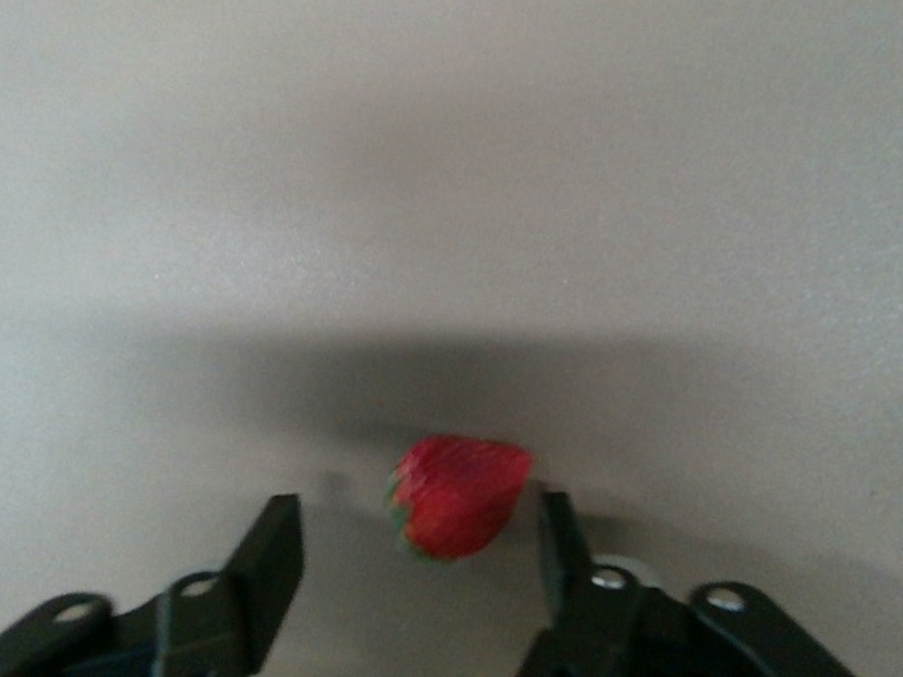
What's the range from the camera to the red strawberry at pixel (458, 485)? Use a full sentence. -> The camera is separated from the red strawberry at pixel (458, 485) by 0.156m.
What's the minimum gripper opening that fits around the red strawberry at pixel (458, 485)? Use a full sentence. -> In reality, the red strawberry at pixel (458, 485) is 0.032m wide.
